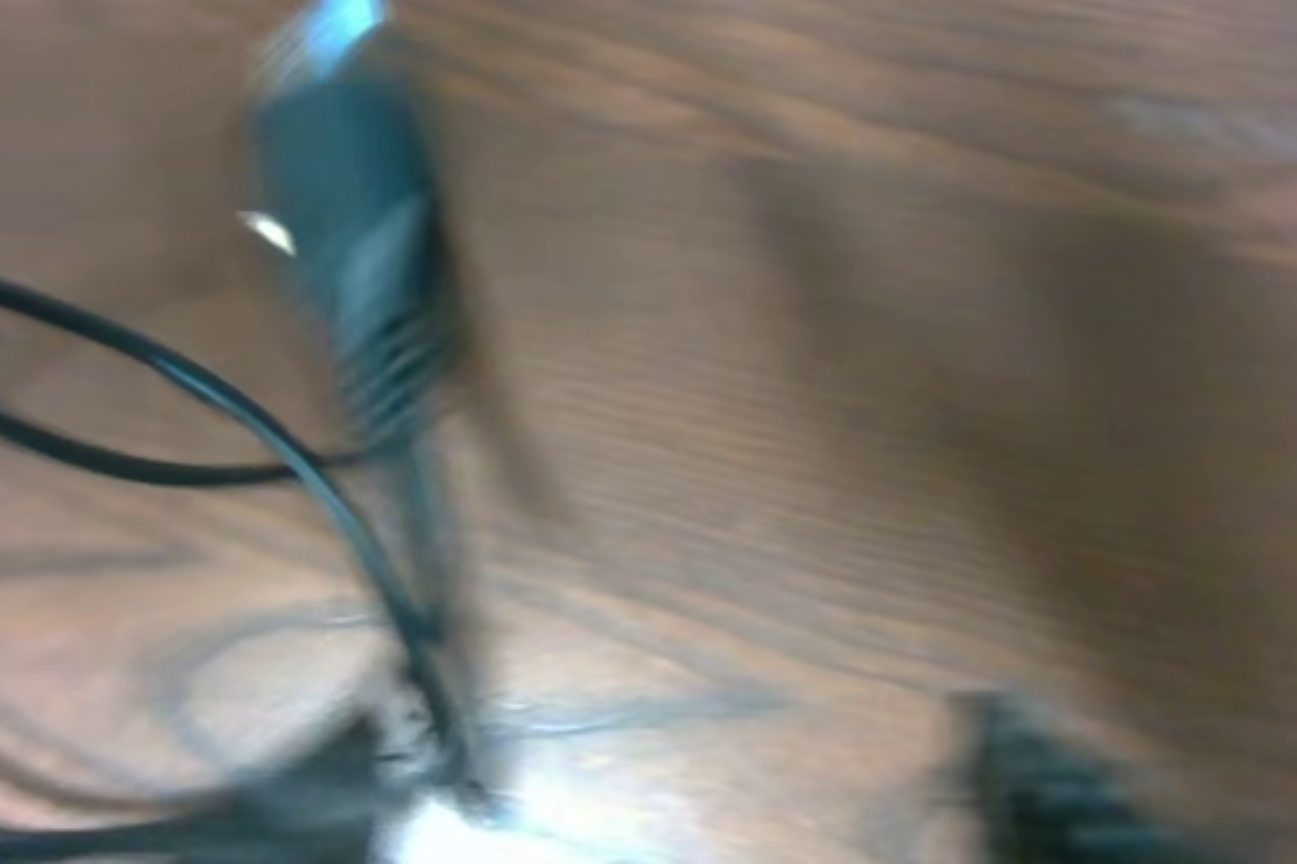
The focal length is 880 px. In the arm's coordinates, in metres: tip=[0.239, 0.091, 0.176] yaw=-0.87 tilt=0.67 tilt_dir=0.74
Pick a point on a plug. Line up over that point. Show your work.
Plug: pixel (345, 161)
Where the gripper would land: (683, 734)
Offset right in the picture ≈ -0.120 m
Offset up in the picture ≈ 0.194 m
Picture right, in the arm's axes = (cos(yaw), sin(yaw)) = (cos(-0.87), sin(-0.87)) = (0.645, -0.764)
Picture up, in the arm's axes = (-sin(yaw), cos(yaw)) = (0.764, 0.645)
Move = offset right × picture right + offset up × picture up = -0.120 × (0.645, -0.764) + 0.194 × (0.764, 0.645) = (0.071, 0.217) m
New position = tip + move = (0.239, 0.091) + (0.071, 0.217) = (0.310, 0.308) m
Length of the move = √(0.071² + 0.217²) = 0.228 m
Lined up before moving (within 0.02 m)? 0.228 ≥ 0.02, so no
